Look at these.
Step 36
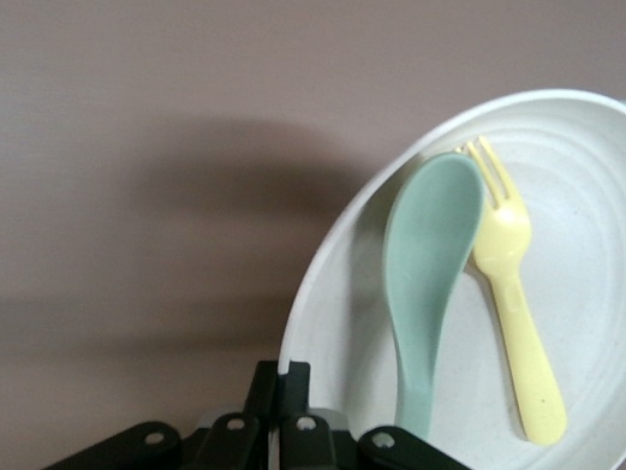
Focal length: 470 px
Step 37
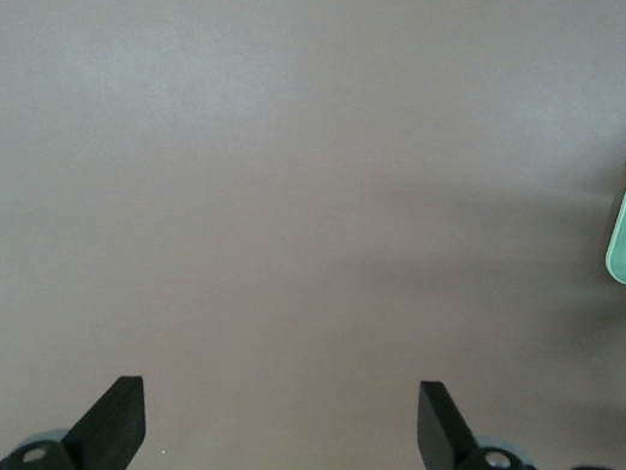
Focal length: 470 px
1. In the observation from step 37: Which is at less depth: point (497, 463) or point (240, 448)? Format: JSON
{"value": "point (497, 463)"}
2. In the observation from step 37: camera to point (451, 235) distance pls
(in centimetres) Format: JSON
{"value_cm": 58.5}
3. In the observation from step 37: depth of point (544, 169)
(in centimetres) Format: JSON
{"value_cm": 56.4}
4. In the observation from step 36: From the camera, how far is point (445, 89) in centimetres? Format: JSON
{"value_cm": 30.5}
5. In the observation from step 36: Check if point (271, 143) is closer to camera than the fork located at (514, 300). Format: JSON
{"value": false}
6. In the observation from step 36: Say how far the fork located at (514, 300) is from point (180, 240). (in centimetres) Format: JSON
{"value_cm": 17.6}
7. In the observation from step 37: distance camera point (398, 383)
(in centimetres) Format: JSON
{"value_cm": 63.0}
